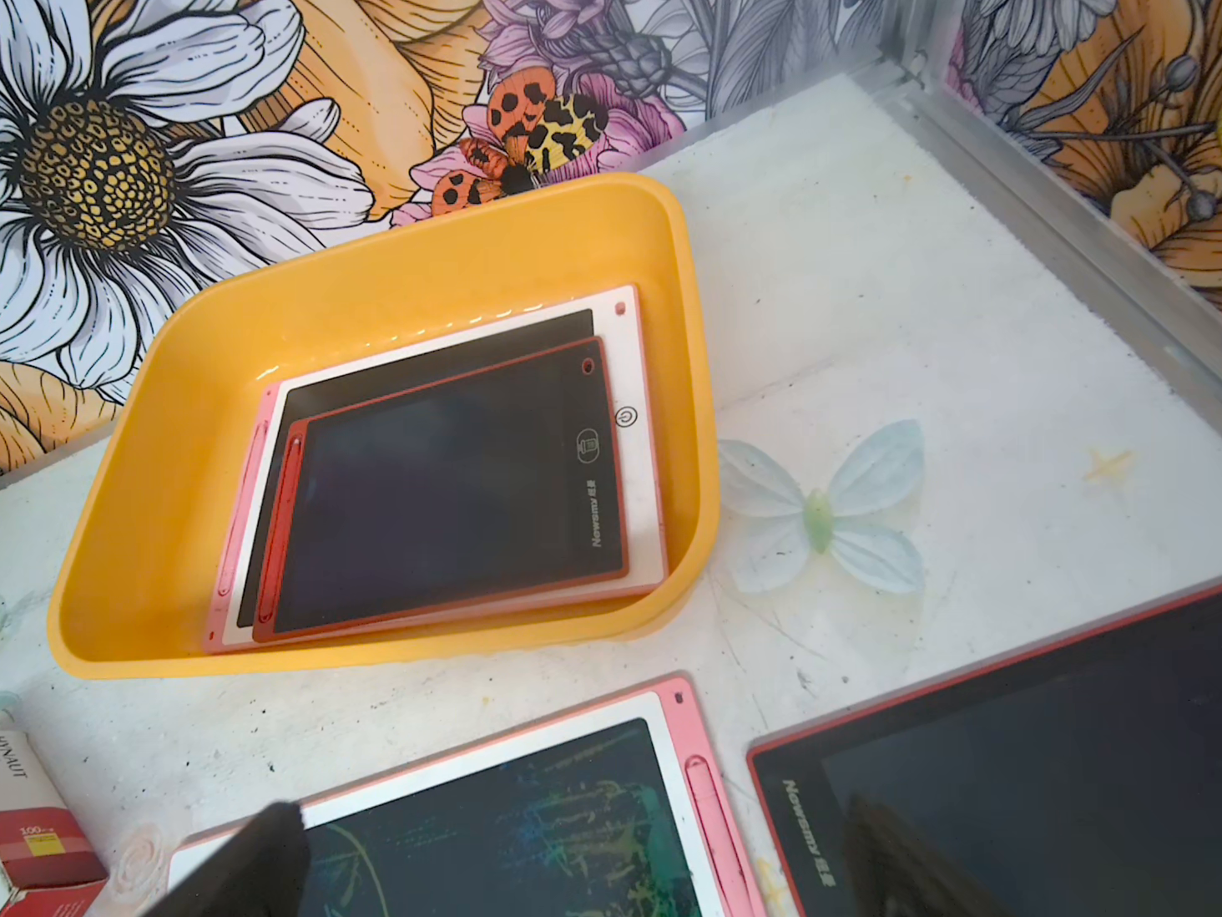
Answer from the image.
Where along the depth axis is the red-framed tablet at (448, 501), counting from the camera?
A) 79.3 cm B) 122.2 cm C) 51.5 cm D) 33.4 cm
D)
what length is the red-framed tablet at (448, 501)
A) 47.0 cm B) 23.0 cm
B)
